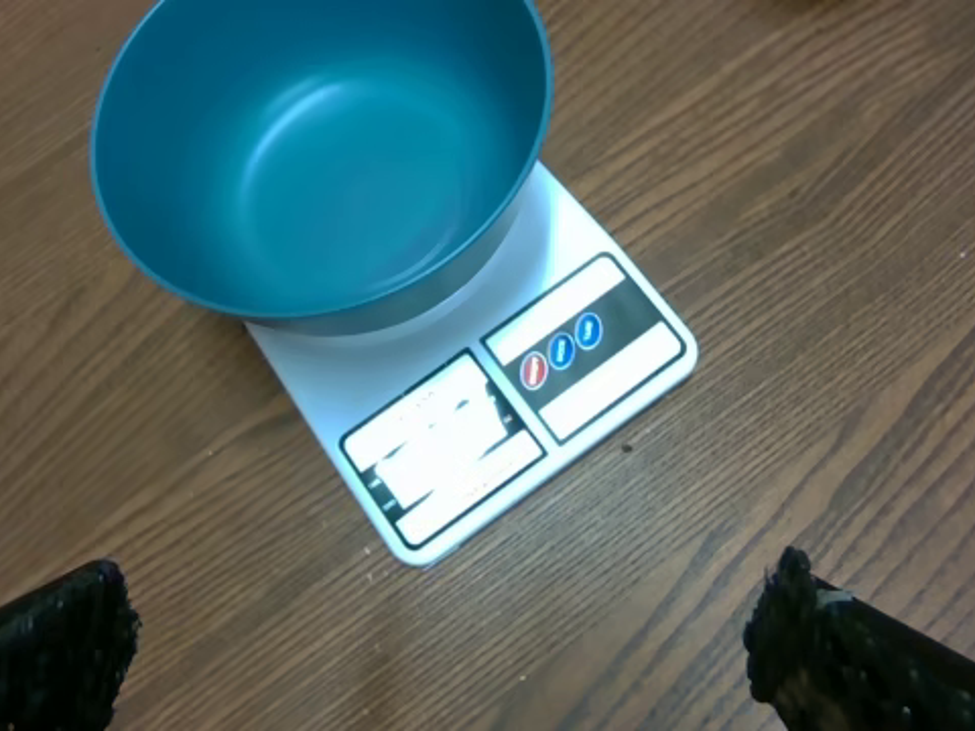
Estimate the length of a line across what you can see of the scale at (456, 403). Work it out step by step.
Physical size ≈ 15.1 cm
Edges: (328, 452), (624, 255)
Size in pixels = √((624 - 328)² + (452 - 255)²) = 356 px
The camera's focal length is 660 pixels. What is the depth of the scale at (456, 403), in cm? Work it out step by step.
Distance = focal length · physical size / size in pixels = 660 · 15.1 / 356 = 28.0 cm
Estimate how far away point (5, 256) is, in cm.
35.6
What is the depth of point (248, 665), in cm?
27.1
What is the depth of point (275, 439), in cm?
30.1
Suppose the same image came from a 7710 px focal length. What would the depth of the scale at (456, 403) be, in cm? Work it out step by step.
Distance = focal length · physical size / size in pixels = 7710 · 15.1 / 356 = 327.0 cm
